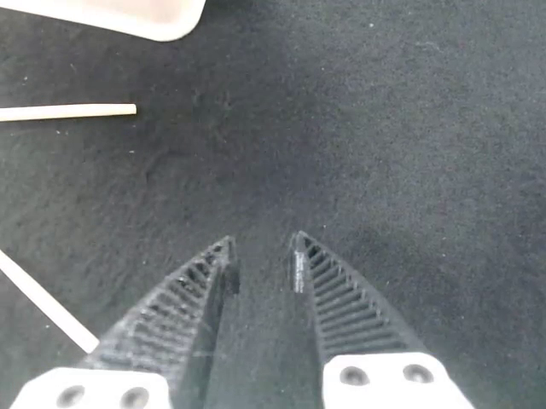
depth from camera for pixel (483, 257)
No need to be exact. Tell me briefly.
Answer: Close to 17 centimetres.
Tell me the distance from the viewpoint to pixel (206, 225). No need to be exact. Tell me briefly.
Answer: Looks like 18 centimetres.
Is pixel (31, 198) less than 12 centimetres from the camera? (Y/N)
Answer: N
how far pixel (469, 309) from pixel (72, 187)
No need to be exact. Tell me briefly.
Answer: About 19 centimetres, straight-line.
